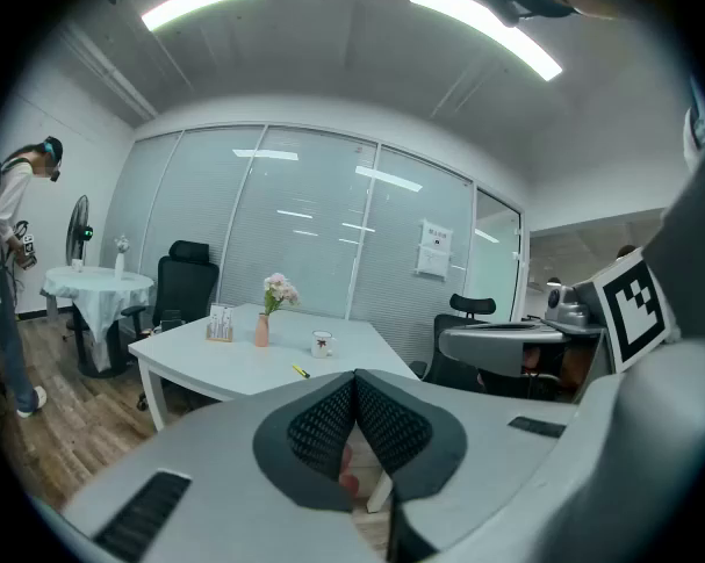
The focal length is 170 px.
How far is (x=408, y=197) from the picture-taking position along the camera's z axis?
1.47m

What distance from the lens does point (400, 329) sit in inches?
58.64

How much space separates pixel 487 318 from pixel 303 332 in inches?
76.37

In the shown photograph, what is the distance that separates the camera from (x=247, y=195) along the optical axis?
128.3 centimetres

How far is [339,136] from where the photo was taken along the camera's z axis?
4.483 feet

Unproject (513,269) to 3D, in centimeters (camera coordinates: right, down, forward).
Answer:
(202.8, -14.8, 172.2)

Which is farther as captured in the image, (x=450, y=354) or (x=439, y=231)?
(x=439, y=231)

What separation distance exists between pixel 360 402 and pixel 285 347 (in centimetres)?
69.3

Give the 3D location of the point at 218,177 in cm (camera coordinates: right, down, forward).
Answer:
(-121.9, -94.9, 123.6)

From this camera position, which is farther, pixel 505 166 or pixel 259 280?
pixel 505 166

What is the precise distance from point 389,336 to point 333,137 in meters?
1.90

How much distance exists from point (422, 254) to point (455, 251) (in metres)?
0.39

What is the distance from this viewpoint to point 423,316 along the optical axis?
1.52m

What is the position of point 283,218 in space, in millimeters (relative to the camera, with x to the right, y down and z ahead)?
(-559, -510, 1333)

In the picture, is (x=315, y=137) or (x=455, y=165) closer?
(x=315, y=137)

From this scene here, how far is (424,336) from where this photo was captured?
60.12 inches

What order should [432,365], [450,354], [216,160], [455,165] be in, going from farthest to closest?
[455,165] → [216,160] → [432,365] → [450,354]

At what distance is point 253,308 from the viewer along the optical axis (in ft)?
3.93

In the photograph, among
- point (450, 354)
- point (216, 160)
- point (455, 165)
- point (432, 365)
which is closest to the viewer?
point (450, 354)

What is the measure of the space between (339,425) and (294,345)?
0.73 m

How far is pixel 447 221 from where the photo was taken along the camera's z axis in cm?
152.6

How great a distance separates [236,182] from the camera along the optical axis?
49.72 inches

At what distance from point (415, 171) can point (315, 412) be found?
6.255ft
